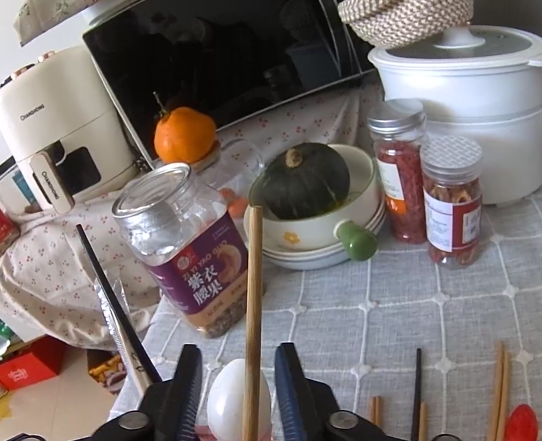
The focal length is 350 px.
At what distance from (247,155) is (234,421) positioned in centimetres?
46.0

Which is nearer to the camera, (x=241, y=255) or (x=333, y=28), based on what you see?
(x=241, y=255)

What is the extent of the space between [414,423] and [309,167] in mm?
266

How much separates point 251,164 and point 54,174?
1.084ft

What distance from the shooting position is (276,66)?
0.52 m

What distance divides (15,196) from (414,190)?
781 millimetres

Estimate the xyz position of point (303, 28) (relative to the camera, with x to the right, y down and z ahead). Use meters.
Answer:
(0.056, -0.303, 0.493)

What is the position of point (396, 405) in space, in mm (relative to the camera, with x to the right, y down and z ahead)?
(102, 141, 235)

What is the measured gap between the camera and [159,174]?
34.8 cm

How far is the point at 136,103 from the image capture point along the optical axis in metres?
0.49

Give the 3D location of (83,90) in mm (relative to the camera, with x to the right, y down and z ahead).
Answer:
(-326, -243, 535)

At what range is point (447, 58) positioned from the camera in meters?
0.31

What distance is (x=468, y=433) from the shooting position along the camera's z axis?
193 mm

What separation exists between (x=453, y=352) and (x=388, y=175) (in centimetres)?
17.8

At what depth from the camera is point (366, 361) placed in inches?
11.00

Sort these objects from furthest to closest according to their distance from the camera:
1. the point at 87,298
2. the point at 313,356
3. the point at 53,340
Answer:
the point at 53,340 > the point at 87,298 > the point at 313,356

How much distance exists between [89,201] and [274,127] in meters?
0.36

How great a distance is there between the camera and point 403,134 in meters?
0.30

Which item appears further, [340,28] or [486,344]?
[340,28]

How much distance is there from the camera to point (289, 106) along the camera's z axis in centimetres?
59.4

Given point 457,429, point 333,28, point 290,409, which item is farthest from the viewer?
point 333,28

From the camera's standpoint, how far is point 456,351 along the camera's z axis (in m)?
0.25

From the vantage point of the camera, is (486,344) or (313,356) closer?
(486,344)
